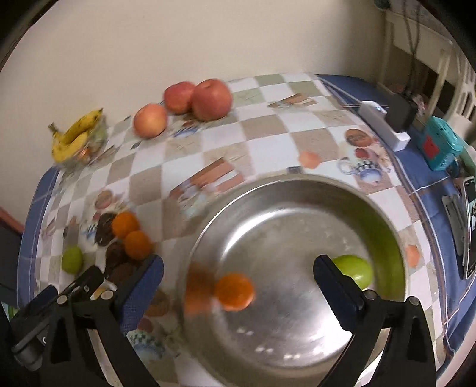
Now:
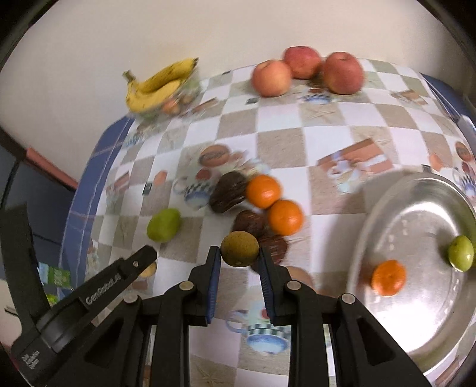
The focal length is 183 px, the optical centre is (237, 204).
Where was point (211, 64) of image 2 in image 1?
[116, 111]
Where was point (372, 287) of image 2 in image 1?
[222, 302]
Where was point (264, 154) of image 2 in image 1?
[133, 193]
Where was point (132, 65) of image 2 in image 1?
[57, 116]
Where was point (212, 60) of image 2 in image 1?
[115, 108]
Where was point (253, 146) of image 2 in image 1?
[127, 188]
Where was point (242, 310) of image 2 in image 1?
hidden
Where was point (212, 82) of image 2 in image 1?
[116, 129]
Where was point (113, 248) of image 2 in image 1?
[49, 284]
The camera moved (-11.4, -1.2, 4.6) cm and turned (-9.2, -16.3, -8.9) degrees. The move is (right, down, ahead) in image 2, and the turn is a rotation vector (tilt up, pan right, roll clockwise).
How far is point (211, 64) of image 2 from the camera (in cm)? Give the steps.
In image 1: (116, 111)
Lens distortion: too large to triangulate
Depth by eye ~ 35.0 cm
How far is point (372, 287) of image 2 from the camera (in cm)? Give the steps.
In image 1: (222, 302)
Lens distortion: too large to triangulate
Depth by eye ~ 13.2 cm
